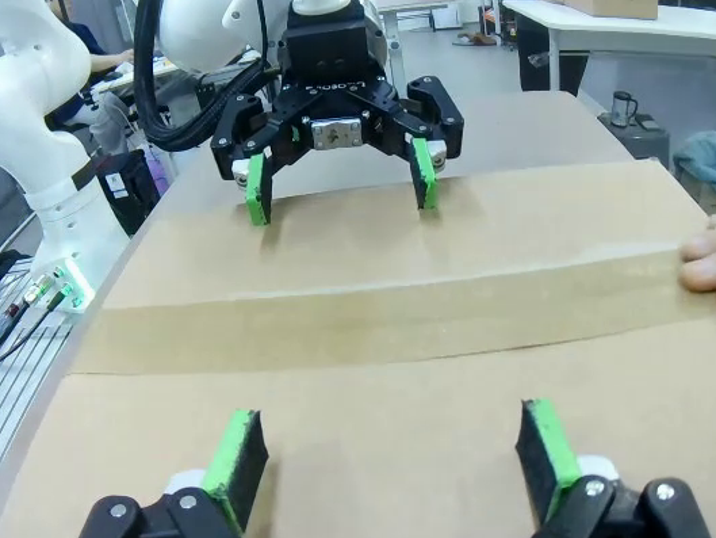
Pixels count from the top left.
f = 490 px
How far is the spot at x=179, y=424 from me, looking through this camera?
[1] 168 mm
[2] 359 mm
[3] 79 mm
=> 1
How far is the spot at x=62, y=216 from me, looking through this camera?
[1] 648 mm
[2] 1351 mm
=> 1
How far is the spot at x=108, y=213 from me, looking through this camera?
[1] 369 mm
[2] 724 mm
[3] 1424 mm
[4] 2799 mm
=> 2
How far is the spot at x=362, y=178 from me, looking through this camera?
[1] 166 mm
[2] 1041 mm
[3] 564 mm
[4] 306 mm
=> 3
How far is the spot at x=421, y=489 from me, looking through this camera?
[1] 247 mm
[2] 67 mm
[3] 129 mm
[4] 35 mm
=> 3
